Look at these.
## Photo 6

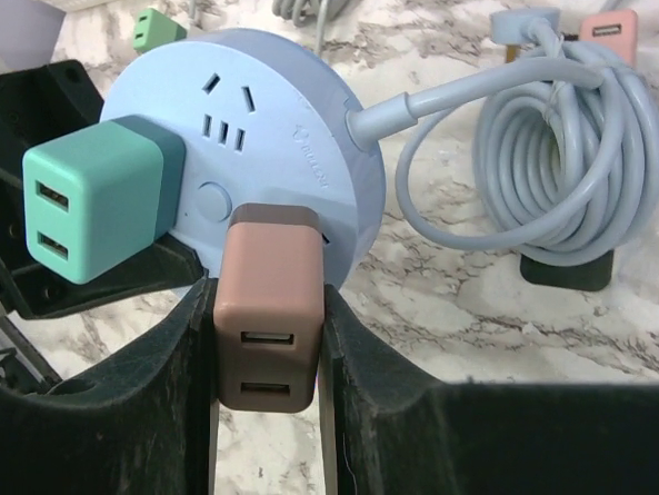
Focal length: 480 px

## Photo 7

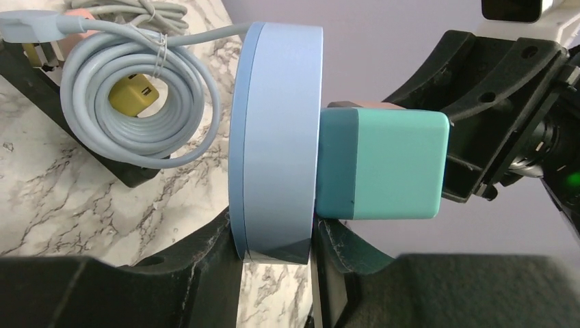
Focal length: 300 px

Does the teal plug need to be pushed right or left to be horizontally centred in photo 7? left
